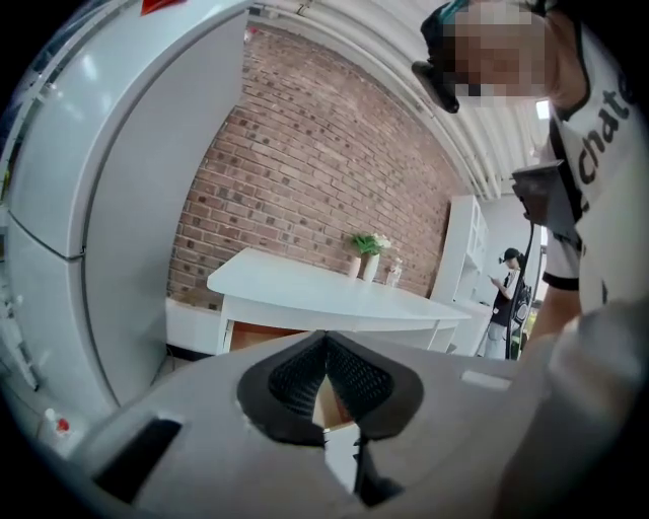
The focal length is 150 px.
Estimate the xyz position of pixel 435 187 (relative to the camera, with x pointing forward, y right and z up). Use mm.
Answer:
(1366, 1197, 744)

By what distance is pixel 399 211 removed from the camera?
45.48 inches

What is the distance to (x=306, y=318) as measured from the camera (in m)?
0.322

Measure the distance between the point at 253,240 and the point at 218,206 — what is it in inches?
9.86

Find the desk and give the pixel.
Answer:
(335, 290)

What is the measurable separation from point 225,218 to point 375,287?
874 millimetres

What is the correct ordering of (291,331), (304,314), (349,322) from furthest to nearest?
(291,331) > (349,322) > (304,314)

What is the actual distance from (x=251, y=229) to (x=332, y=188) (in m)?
0.528

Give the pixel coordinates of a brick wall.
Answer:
(325, 171)

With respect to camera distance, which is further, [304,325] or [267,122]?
[267,122]

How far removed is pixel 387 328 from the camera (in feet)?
1.489

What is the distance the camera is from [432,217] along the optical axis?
138.6 centimetres

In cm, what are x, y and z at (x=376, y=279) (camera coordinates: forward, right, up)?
(114.6, 40.1, -18.5)

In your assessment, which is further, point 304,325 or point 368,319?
point 368,319

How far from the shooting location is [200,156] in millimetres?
507

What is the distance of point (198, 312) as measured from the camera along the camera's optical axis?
64.4 cm

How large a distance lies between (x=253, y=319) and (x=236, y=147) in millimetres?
848

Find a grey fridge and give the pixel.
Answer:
(102, 202)

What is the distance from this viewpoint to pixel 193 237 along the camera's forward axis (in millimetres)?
624

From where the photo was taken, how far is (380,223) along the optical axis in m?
1.089
